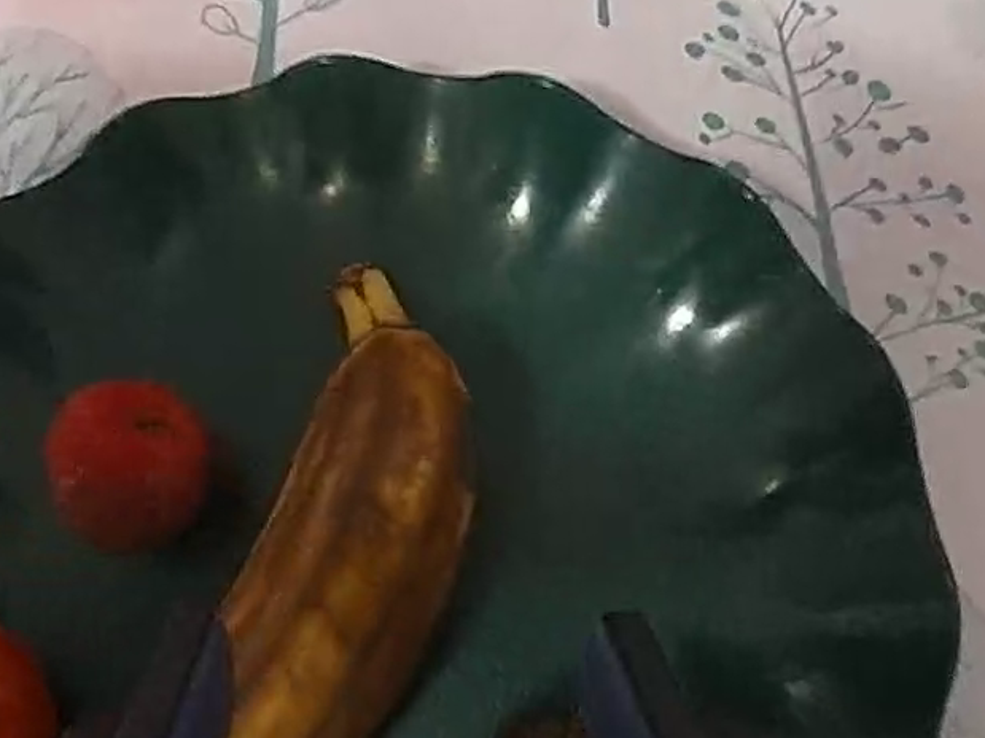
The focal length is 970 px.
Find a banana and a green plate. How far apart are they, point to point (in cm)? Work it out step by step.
Banana: pixel (336, 597), depth ≈ 15.5 cm
Green plate: pixel (689, 439), depth ≈ 18.3 cm
Offset across the image ≈ 7.0 cm
Depth offset = 18.3 − 15.5 = 2.8 cm
Total distance = √(offset across the image² + depth offset²) = √(7.0² + 2.8²) = 7.5 cm
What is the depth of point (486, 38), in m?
0.24
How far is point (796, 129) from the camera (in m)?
0.22
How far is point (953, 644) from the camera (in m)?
0.15
